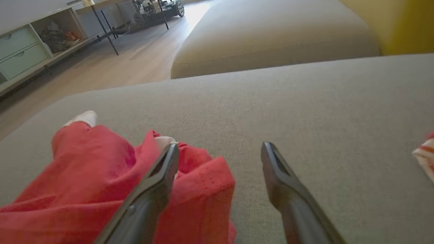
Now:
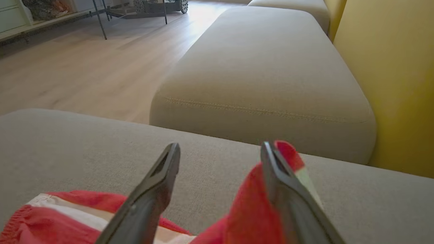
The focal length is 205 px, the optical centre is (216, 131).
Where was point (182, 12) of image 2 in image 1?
[180, 16]
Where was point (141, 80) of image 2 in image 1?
[156, 78]
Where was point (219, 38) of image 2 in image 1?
[215, 12]
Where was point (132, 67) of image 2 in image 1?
[145, 70]
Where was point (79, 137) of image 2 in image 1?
[116, 91]
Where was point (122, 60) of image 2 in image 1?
[136, 67]
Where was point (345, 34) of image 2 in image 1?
out of view
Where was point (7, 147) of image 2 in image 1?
[63, 110]
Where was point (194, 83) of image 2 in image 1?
[199, 45]
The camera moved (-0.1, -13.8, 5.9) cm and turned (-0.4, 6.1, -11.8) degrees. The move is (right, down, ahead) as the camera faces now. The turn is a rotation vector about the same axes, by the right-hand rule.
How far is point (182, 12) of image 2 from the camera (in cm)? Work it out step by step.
In image 1: (180, 16)
Lens distortion: small
With the camera's turn undone = (180, 16) rotated by (0.4, -6.1, 11.8) degrees = (182, 5)
Shift in y = 5 − 12 = -7 px, too small to triangulate
Estimated depth ≈ 273.0 cm
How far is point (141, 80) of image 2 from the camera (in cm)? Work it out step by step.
In image 1: (156, 78)
Lens distortion: small
With the camera's turn undone = (156, 78) rotated by (0.4, -6.1, 11.8) degrees = (144, 61)
Shift in y = 61 − 80 = -19 px
Pixels from centre = 61 − 131 = -70 px
Depth = (focal length × move down − pixels from centre × move ahead) ÷ shift = (205 × (-13.8) − (-70) × 5.9) ÷ (-19) = (-2829 − (-413)) ÷ (-19) = -2416 ÷ (-19) = 127.2 cm
